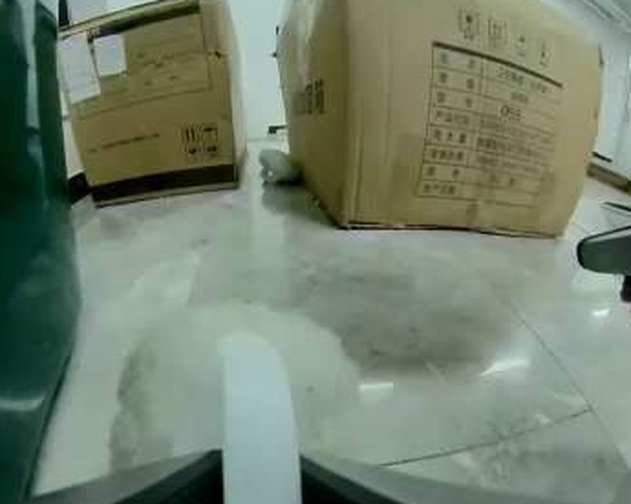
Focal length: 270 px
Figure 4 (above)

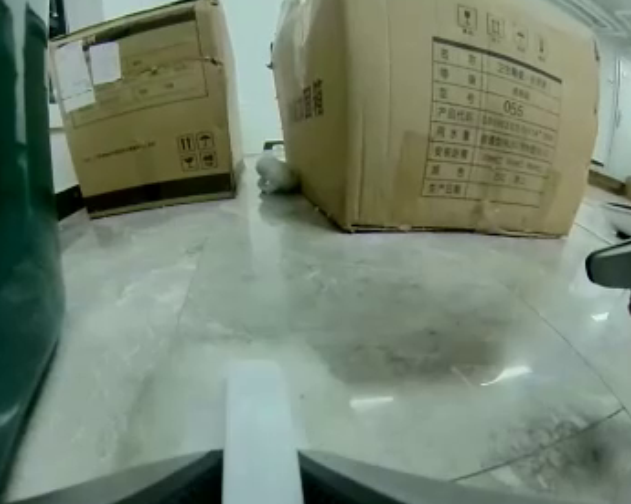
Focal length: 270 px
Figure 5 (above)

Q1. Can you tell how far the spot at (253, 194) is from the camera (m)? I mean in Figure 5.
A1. 0.766 m, roughly.

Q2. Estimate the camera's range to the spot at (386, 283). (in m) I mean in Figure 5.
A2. 0.328 m from the camera.

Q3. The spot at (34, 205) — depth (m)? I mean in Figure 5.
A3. Looks like 0.158 m.

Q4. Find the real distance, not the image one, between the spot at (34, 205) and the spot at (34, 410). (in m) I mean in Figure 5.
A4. I get 0.172 m.

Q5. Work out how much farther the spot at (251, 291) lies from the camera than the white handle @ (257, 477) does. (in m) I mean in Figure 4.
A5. 0.256 m.

